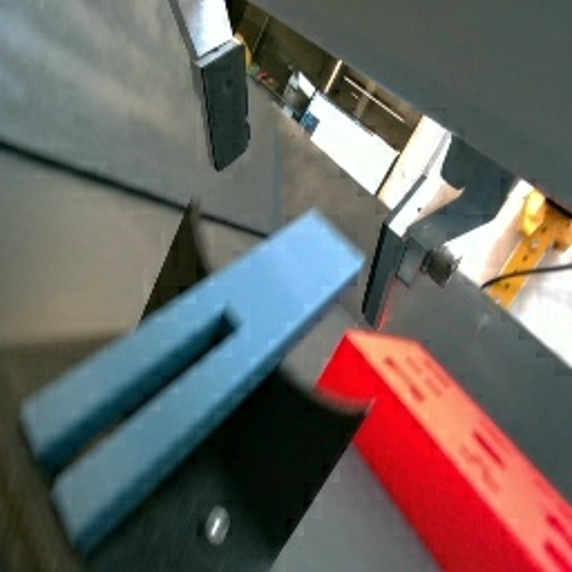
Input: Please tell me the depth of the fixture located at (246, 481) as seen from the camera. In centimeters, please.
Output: It's roughly 16.2 centimeters from the lens.
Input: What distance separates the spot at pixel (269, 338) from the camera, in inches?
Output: Its depth is about 5.7 inches.
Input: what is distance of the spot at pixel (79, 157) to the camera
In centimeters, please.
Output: Roughly 30.7 centimeters from the viewpoint.
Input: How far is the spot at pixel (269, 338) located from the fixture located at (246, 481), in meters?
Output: approx 0.056 meters
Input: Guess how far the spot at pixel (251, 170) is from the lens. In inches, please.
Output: Somewhere near 22.4 inches.
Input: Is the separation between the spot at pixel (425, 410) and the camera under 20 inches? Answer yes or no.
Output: yes
